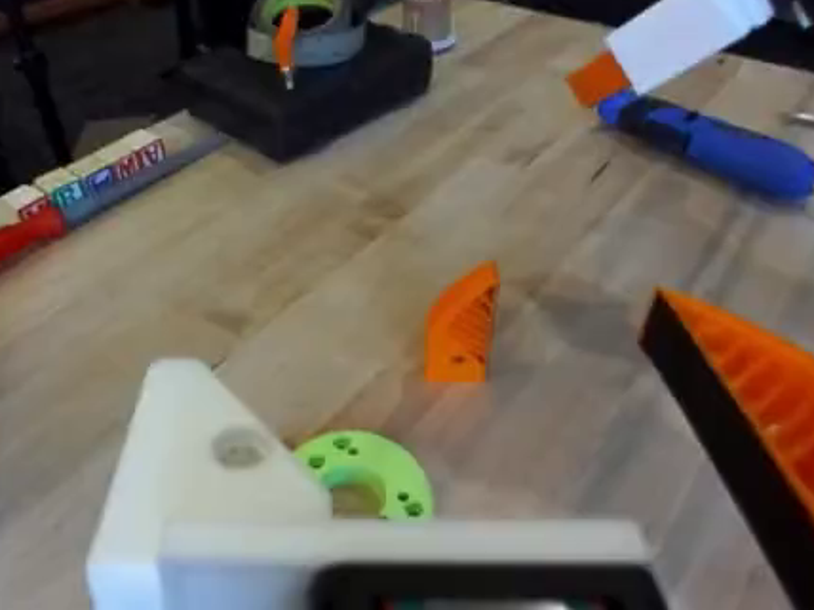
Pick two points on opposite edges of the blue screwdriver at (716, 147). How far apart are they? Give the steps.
Actual size ≈ 4.2 cm
Opposite edges: (707, 169), (727, 124)
Apparent size = √((727 − 707)² + (169 − 124)²) = 49 px
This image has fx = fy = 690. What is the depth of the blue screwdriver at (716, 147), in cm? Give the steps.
Depth = focal length × actual size ÷ apparent size = 690 × 4.2 ÷ 49 = 59.1 cm
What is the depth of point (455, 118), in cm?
73.9
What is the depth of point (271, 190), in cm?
64.7
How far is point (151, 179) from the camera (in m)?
0.662
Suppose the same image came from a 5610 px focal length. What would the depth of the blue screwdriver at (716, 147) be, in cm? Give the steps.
Depth = focal length × actual size ÷ apparent size = 5610 × 4.2 ÷ 49 = 480.9 cm
